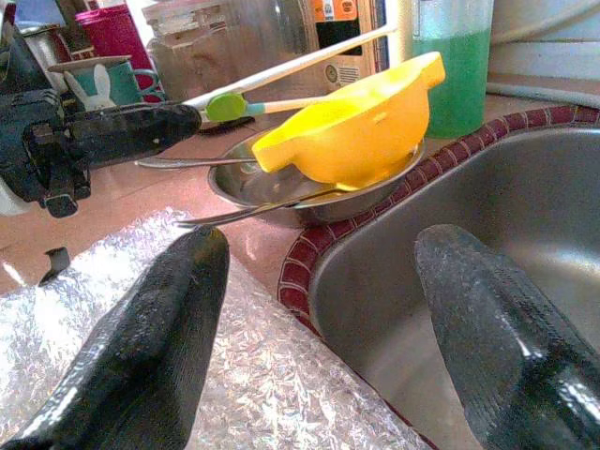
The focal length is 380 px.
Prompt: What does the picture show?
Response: A gripper's two dark fingers are over a counter beside a metal sink, with a yellow item and utensils in a metal bowl, a bottle of green liquid and another dark gripper at the left.

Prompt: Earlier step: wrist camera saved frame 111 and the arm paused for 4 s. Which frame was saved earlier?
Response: The wrist camera saved frame 111.

Prompt: What's the range from the camera to the metal spoon handle at x=244, y=214?
Response: 25.1 cm

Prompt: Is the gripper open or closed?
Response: It's open.

Prompt: How much is the distance from the spot at x=50, y=328 to the metal spoon handle at x=244, y=214?
Response: 12.6 cm

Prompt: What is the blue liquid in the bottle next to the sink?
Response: The liquid is green, not blue; its type isn't clear.

